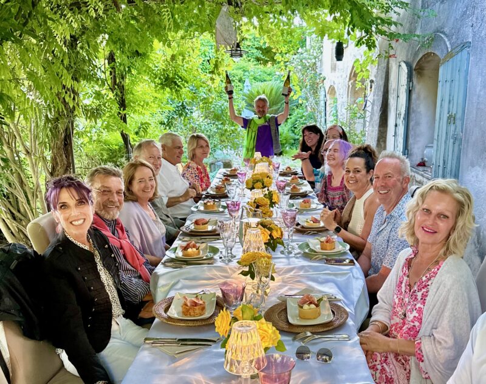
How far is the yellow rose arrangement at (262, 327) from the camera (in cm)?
100.2
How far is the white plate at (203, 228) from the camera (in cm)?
263.0
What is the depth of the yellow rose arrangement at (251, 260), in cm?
141.7
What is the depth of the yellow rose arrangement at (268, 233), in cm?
188.3
